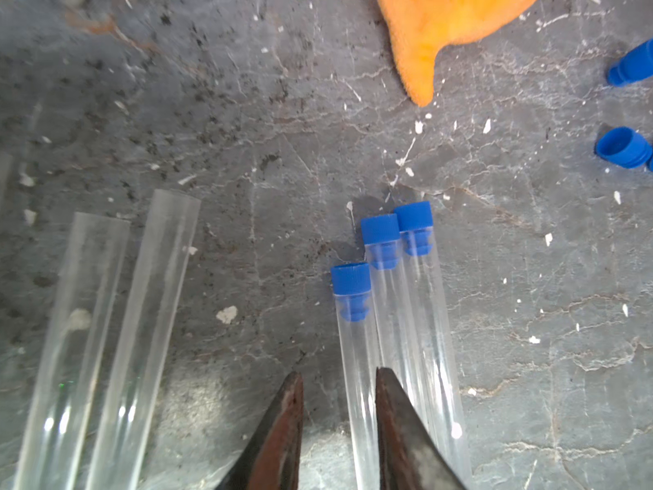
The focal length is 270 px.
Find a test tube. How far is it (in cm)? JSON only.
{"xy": [164, 252], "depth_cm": 10.6}
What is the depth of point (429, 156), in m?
0.129
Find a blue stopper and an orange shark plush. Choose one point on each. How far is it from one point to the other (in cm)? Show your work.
Blue stopper: pixel (648, 58), depth: about 13.2 cm
Orange shark plush: pixel (428, 24), depth: about 11.1 cm
Gap across the image: about 11.4 cm
Depth gap = 13.2 - 11.1 = 2.1 cm
Distance = sqrt(gap across the image^2 + depth gap^2) = sqrt(11.4^2 + 2.1^2) = 11.6 cm
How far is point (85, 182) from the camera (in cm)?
10.2
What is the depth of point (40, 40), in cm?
10.1
